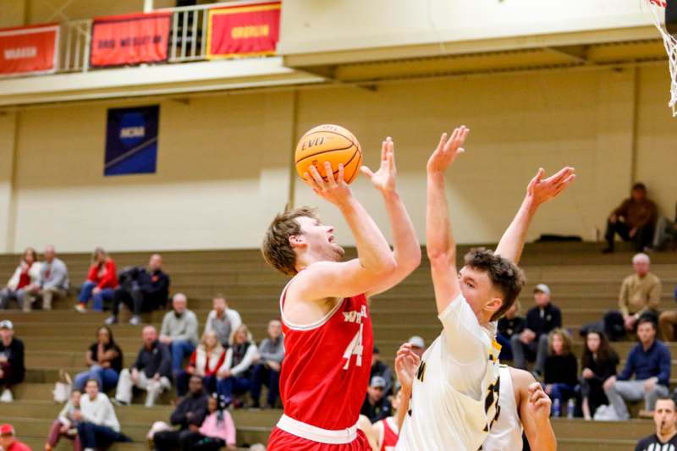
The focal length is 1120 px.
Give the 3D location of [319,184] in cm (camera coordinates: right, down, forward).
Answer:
(-8, -16, 452)

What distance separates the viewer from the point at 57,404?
16.6m

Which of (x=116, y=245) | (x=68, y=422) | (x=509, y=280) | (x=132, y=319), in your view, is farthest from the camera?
(x=116, y=245)

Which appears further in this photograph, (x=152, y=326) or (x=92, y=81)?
(x=92, y=81)

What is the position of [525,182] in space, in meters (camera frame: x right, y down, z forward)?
(3.24, -0.75, 19.39)

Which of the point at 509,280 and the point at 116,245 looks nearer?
the point at 509,280

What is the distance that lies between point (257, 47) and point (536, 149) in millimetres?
5181

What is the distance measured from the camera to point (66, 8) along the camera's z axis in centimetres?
2388

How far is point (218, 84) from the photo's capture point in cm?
2066

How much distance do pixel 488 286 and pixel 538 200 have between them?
1005 millimetres

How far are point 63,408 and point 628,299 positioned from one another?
322 inches

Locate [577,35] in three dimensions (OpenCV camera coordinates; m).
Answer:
(3.46, -2.74, 16.22)

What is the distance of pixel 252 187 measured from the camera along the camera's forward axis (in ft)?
72.6

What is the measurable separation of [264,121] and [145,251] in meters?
3.52

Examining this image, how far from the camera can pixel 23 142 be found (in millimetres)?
24719

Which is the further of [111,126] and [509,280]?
[111,126]

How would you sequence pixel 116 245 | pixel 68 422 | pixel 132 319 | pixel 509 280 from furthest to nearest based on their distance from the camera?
pixel 116 245 → pixel 132 319 → pixel 68 422 → pixel 509 280

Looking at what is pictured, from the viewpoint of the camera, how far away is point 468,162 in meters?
20.1

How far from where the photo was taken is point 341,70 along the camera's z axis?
1991 centimetres

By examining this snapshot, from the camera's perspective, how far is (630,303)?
14555mm

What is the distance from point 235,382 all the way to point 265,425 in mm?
914

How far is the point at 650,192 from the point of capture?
18297 millimetres

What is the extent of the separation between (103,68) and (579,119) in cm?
910
